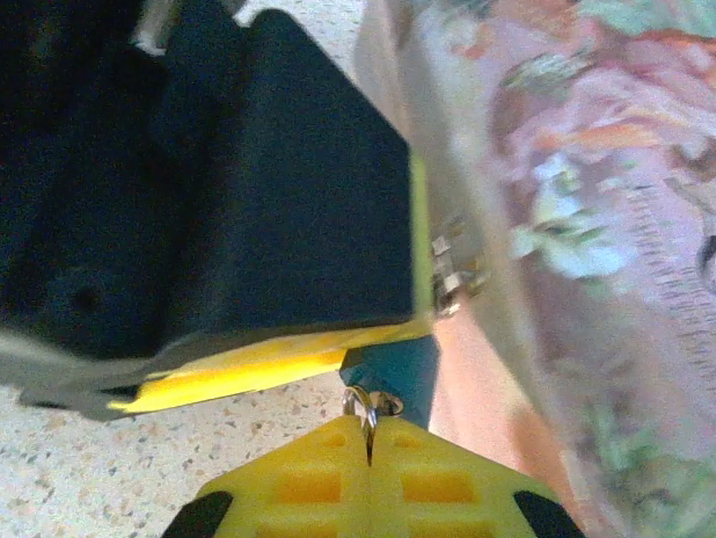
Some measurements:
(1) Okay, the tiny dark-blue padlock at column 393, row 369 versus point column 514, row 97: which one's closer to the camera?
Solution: The tiny dark-blue padlock at column 393, row 369.
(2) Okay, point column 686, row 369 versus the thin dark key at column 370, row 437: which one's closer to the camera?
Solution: The thin dark key at column 370, row 437.
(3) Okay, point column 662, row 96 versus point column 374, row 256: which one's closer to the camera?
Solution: Point column 374, row 256.
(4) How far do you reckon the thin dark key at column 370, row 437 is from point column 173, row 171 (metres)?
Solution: Approximately 0.055 m.
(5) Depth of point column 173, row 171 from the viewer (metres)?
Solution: Approximately 0.066 m.
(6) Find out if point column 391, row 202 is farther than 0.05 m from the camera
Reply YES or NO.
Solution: YES.
